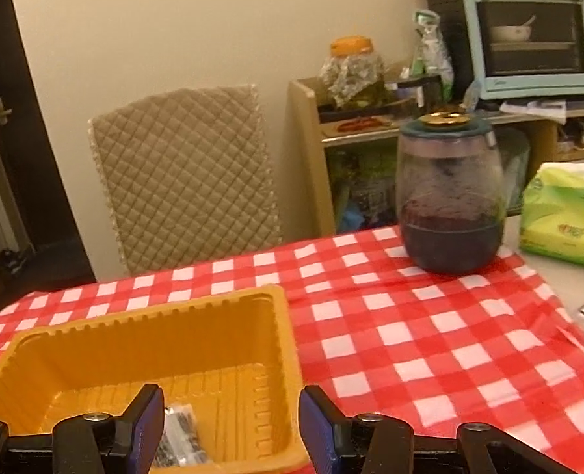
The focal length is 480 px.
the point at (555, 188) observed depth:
0.523 m
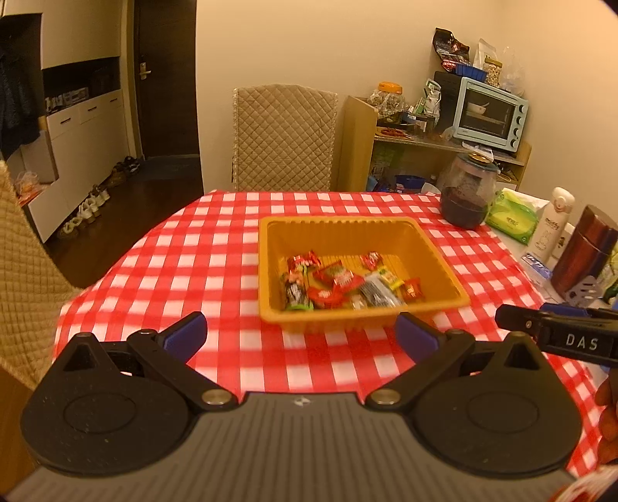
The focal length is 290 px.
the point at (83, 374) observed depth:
0.056 m
